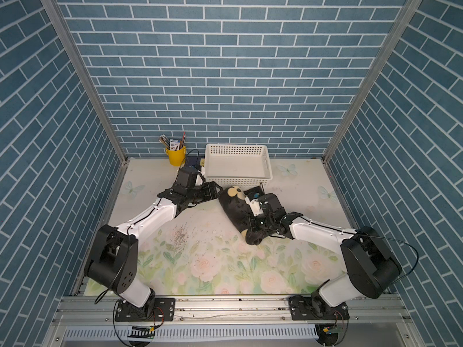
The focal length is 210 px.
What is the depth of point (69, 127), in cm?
81.2
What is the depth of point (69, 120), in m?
0.816
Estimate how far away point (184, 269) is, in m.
0.843
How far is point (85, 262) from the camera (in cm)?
90.3
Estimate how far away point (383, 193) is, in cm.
84.9
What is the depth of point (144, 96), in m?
0.976
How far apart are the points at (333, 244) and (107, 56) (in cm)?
101.6
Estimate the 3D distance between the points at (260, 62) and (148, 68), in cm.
46.0
